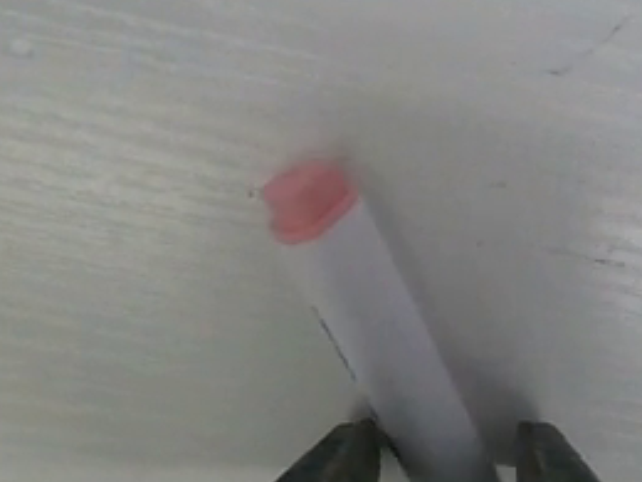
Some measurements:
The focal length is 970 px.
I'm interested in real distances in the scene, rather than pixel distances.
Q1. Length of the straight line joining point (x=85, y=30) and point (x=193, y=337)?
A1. Looks like 4.3 cm.

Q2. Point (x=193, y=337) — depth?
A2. I'd say 14.2 cm.

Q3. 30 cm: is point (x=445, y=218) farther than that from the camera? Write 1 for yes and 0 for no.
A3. 0

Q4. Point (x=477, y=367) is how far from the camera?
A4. About 13.9 cm.

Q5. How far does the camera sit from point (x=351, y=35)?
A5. Close to 12.2 cm.

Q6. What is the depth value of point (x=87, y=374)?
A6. I'd say 14.7 cm.

